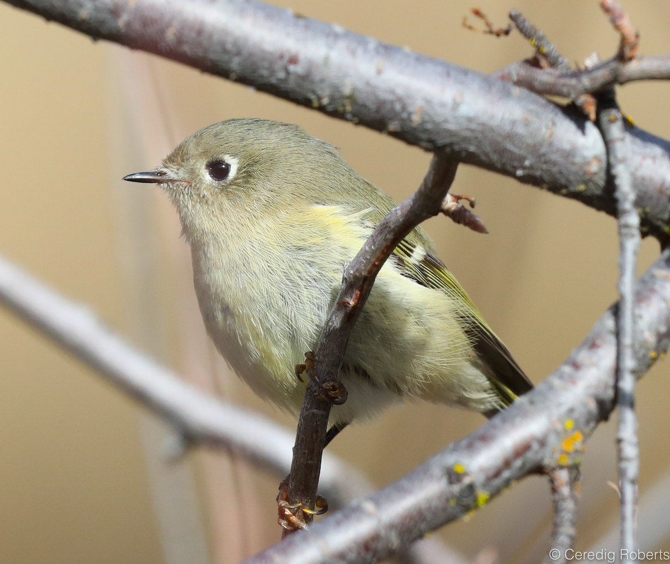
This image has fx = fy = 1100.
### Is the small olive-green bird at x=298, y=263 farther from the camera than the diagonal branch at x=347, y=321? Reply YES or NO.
YES

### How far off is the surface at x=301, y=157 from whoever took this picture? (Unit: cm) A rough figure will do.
23 centimetres

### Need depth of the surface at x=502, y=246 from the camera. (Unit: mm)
266 millimetres

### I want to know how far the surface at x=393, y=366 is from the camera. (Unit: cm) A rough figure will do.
21 centimetres

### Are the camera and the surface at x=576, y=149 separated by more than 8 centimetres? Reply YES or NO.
YES

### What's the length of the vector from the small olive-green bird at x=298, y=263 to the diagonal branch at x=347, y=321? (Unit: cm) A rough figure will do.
3 centimetres

